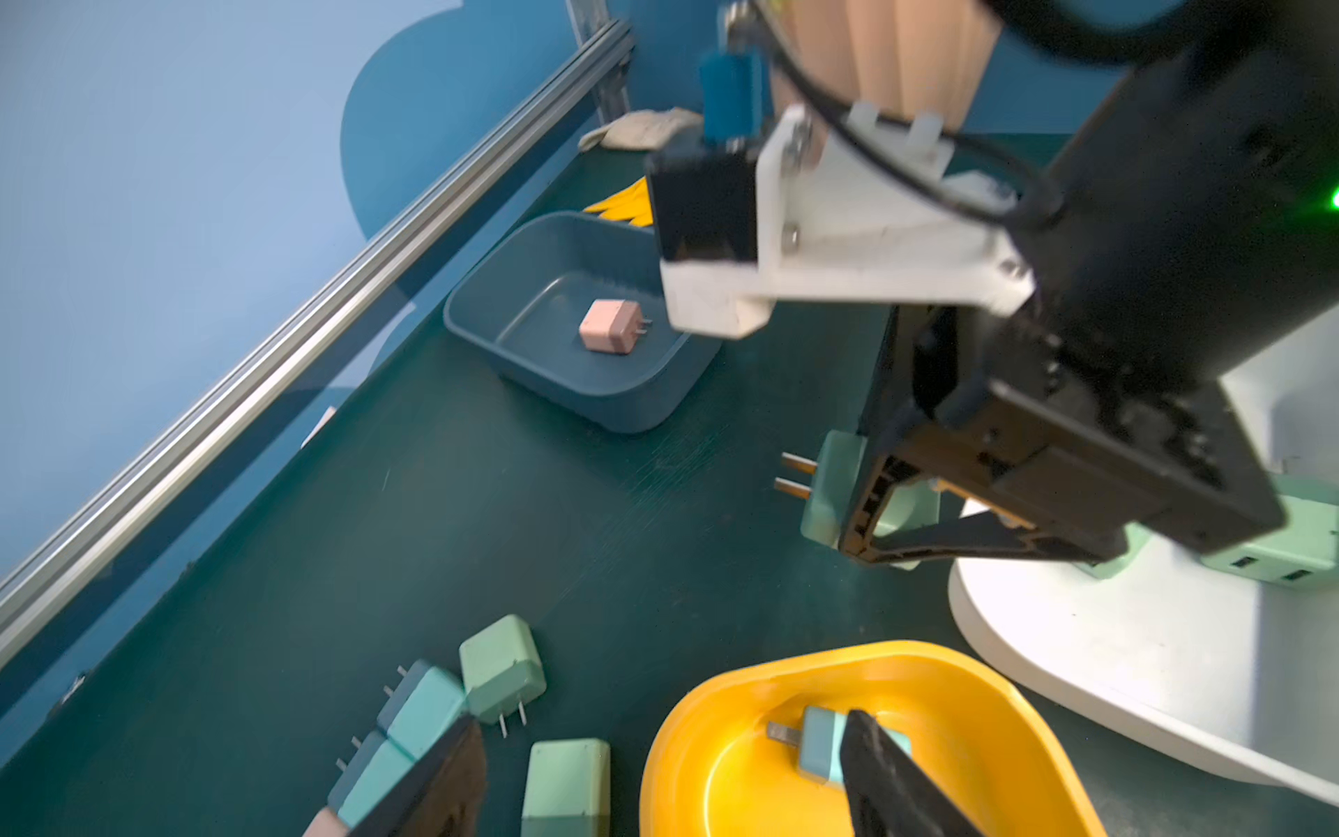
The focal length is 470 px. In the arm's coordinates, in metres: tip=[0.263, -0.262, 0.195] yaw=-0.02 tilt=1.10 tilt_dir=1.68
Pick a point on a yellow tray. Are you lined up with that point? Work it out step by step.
Yellow tray: at (722, 782)
Going straight down, the gripper lands at: (746, 764)
Gap right in the picture ≈ -0.013 m
Gap up in the picture ≈ -0.007 m
Picture right, in the arm's axes = (cos(yaw), sin(yaw)) = (cos(-0.02), sin(-0.02)) = (1.000, -0.020)
Picture up, in the arm's axes = (-sin(yaw), cos(yaw)) = (0.020, 1.000)
Move = gap right × picture right + gap up × picture up = -0.013 × (1.000, -0.020) + (-0.007) × (0.020, 1.000) = (-0.013, -0.007) m
Goal = tip + move = (0.263, -0.262) + (-0.013, -0.007) = (0.250, -0.269) m
Distance to move = √((-0.013)² + (-0.007)²) = 0.015 m
Lined up (within 0.02 m)? 0.015 < 0.02, so yes
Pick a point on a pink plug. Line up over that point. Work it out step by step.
Pink plug: at (611, 326)
Going straight down, the gripper lands at: (746, 764)
Gap right in the picture ≈ -0.081 m
Gap up in the picture ≈ 0.287 m
Picture right, in the arm's axes = (cos(yaw), sin(yaw)) = (cos(-0.02), sin(-0.02)) = (1.000, -0.020)
Picture up, in the arm's axes = (-sin(yaw), cos(yaw)) = (0.020, 1.000)
Move = gap right × picture right + gap up × picture up = -0.081 × (1.000, -0.020) + 0.287 × (0.020, 1.000) = (-0.075, 0.289) m
Goal = tip + move = (0.263, -0.262) + (-0.075, 0.289) = (0.188, 0.027) m
Distance to move = √((-0.075)² + 0.289²) = 0.299 m
Lined up already (within 0.02 m)? 0.299 ≥ 0.02, so no
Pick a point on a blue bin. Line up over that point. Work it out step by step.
Blue bin: at (574, 259)
Going straight down, the gripper lands at: (746, 764)
Gap right in the picture ≈ -0.130 m
Gap up in the picture ≈ 0.402 m
Picture right, in the arm's axes = (cos(yaw), sin(yaw)) = (cos(-0.02), sin(-0.02)) = (1.000, -0.020)
Picture up, in the arm's axes = (-sin(yaw), cos(yaw)) = (0.020, 1.000)
Move = gap right × picture right + gap up × picture up = -0.130 × (1.000, -0.020) + 0.402 × (0.020, 1.000) = (-0.122, 0.405) m
Goal = tip + move = (0.263, -0.262) + (-0.122, 0.405) = (0.141, 0.143) m
Distance to move = √((-0.122)² + 0.405²) = 0.423 m
Lined up already (within 0.02 m)? 0.423 ≥ 0.02, so no
